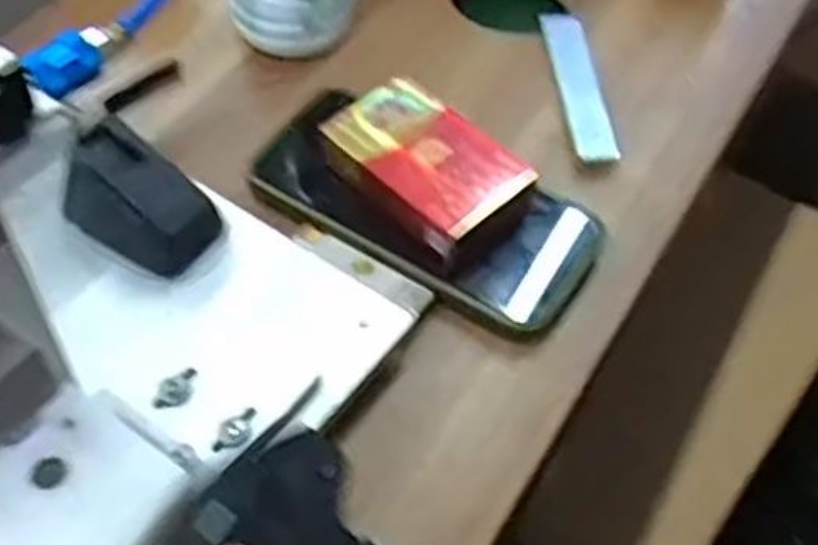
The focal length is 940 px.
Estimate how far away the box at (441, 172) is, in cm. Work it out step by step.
Endpoints: (355, 99), (502, 225)
Physical size ≈ 9.0 cm
Size in pixels = √((502 - 355)² + (225 - 99)²) = 194 px
Depth = focal length × physical size / size in pixels = 940 × 9.0 / 194 = 43.6 cm
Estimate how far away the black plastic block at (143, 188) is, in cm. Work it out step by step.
Endpoints: (72, 146), (204, 254)
Physical size ≈ 7.3 cm
Size in pixels = √((204 - 72)² + (254 - 146)²) = 171 px
Depth = focal length × physical size / size in pixels = 940 × 7.3 / 171 = 40.1 cm
